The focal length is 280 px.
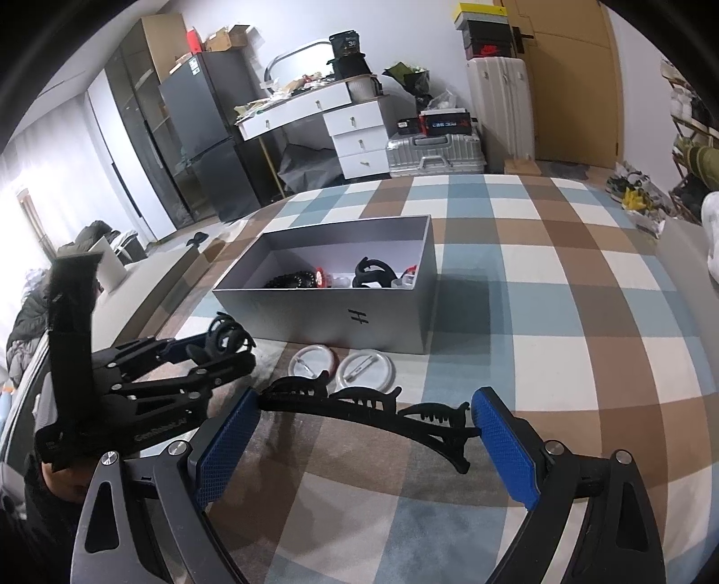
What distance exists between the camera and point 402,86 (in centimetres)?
128.3

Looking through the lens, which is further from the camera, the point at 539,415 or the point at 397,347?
the point at 397,347

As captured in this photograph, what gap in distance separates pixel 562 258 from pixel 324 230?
0.816ft

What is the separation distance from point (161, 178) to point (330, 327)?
110.86 inches

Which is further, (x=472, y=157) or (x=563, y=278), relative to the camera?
(x=472, y=157)

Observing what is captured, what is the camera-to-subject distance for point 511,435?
2.92 inches

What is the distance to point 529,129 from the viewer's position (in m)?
1.035

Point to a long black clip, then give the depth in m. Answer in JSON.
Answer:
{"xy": [373, 409], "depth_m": 0.105}

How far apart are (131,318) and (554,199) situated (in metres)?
0.649

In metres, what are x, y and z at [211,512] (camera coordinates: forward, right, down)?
(0.139, -0.115, 0.149)

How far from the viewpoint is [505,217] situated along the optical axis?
309mm

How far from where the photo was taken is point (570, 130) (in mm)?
1236

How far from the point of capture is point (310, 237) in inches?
10.65

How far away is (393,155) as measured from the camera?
1211mm

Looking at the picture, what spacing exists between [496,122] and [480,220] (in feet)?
4.129

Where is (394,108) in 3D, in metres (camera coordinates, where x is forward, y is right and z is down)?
(1.506, 0.183, -1.377)

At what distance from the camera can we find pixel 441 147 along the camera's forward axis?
1.108m

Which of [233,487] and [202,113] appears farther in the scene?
[202,113]
